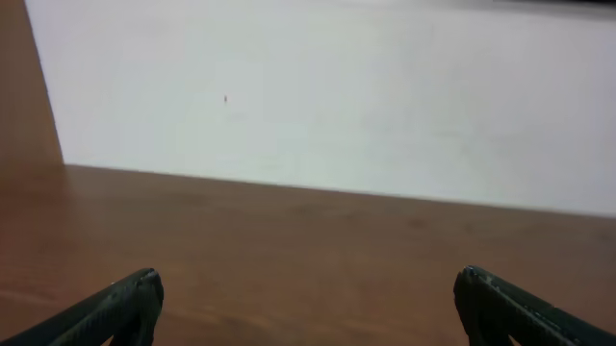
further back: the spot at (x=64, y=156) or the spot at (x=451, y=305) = The spot at (x=64, y=156).
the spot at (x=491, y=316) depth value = 3.1 in.
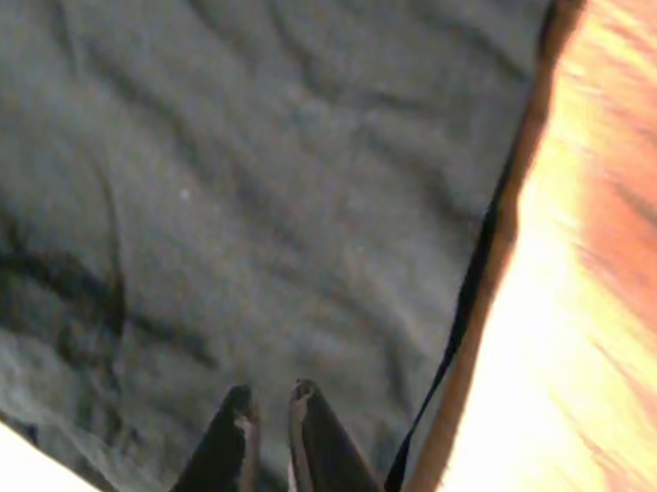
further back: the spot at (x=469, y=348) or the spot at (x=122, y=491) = The spot at (x=122, y=491).
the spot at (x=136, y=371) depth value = 8.9 in.
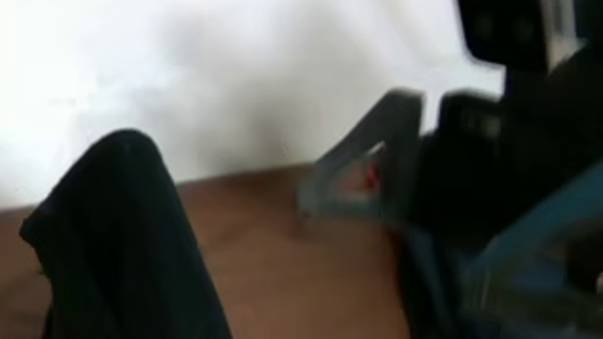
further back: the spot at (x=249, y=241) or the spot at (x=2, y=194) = The spot at (x=249, y=241).
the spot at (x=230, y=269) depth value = 25.1 in.
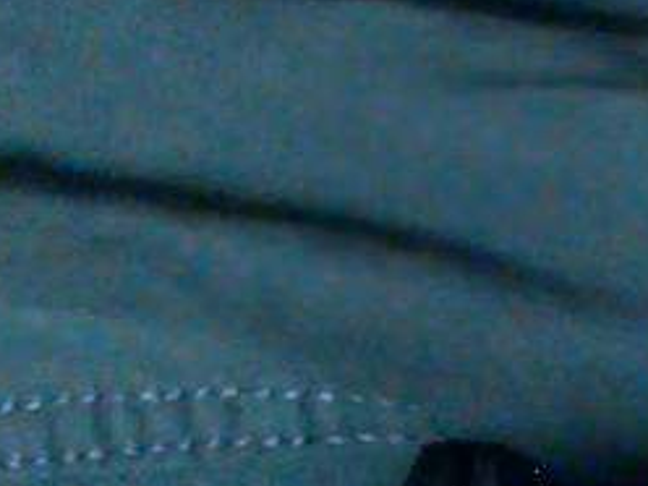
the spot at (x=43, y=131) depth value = 5.4 in.
